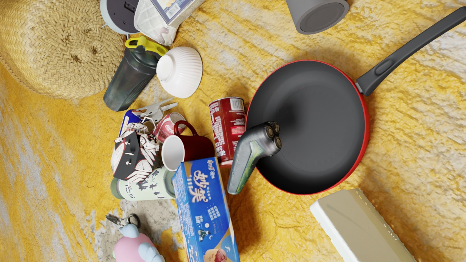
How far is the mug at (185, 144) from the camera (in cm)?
69.5
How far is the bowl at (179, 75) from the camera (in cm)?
74.9
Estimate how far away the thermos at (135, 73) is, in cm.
84.1
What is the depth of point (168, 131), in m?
0.74
